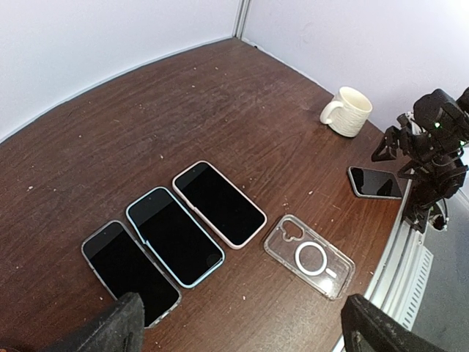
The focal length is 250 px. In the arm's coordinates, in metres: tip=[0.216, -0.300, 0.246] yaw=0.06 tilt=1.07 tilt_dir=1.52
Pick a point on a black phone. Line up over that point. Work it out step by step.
Black phone: at (166, 227)
Spot straight below the gripper: (206, 330)
Error right in the image ≈ -0.067 m
Error up in the image ≈ 0.136 m
Image right, in the arm's axes = (cos(yaw), sin(yaw)) = (cos(0.06), sin(0.06)) = (0.998, 0.060)
Image up, in the arm's axes = (-sin(yaw), cos(yaw)) = (-0.060, 0.998)
Move = error right * image right + error up * image up = -0.067 * (0.998, 0.060) + 0.136 * (-0.060, 0.998) = (-0.075, 0.132) m
New position = tip + move = (0.216, -0.300) + (-0.075, 0.132) = (0.141, -0.168) m
Distance to move = sqrt((-0.075)^2 + 0.132^2) = 0.152 m
Lined up already (within 0.02 m)? 0.152 >= 0.02, so no
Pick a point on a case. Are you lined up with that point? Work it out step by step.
Case: at (302, 254)
Spot straight below the gripper: (206, 330)
Error right in the image ≈ 0.140 m
Error up in the image ≈ 0.116 m
Image right, in the arm's axes = (cos(yaw), sin(yaw)) = (cos(0.06), sin(0.06)) = (0.998, 0.060)
Image up, in the arm's axes = (-sin(yaw), cos(yaw)) = (-0.060, 0.998)
Move = error right * image right + error up * image up = 0.140 * (0.998, 0.060) + 0.116 * (-0.060, 0.998) = (0.133, 0.124) m
New position = tip + move = (0.216, -0.300) + (0.133, 0.124) = (0.349, -0.176) m
Distance to move = sqrt(0.133^2 + 0.124^2) = 0.182 m
Lined up (within 0.02 m)? 0.182 >= 0.02, so no
